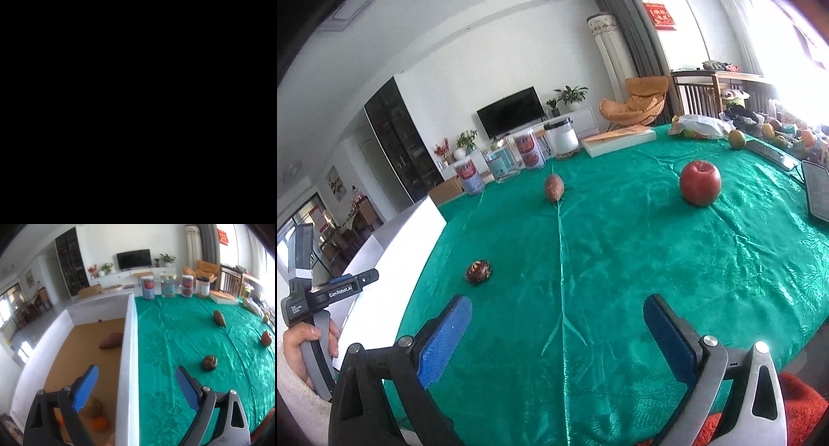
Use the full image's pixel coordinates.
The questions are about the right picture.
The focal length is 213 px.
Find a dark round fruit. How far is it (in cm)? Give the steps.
Pixel: (479, 270)
Endpoints: (472, 262), (484, 282)
Apparent span = sqrt((484 - 472)^2 + (282 - 262)^2) = 23 px
True span: about 3.4 cm
Distance = focal length * true span / apparent span = 213 * 3.4 / 23 = 31.5 cm
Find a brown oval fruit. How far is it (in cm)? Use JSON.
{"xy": [554, 186], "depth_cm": 40.4}
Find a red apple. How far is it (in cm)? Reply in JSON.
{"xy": [699, 183], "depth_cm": 23.8}
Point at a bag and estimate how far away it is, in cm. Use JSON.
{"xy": [699, 126], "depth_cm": 42.2}
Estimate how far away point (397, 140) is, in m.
2.44
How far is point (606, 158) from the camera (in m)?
0.51
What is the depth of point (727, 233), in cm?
20.7
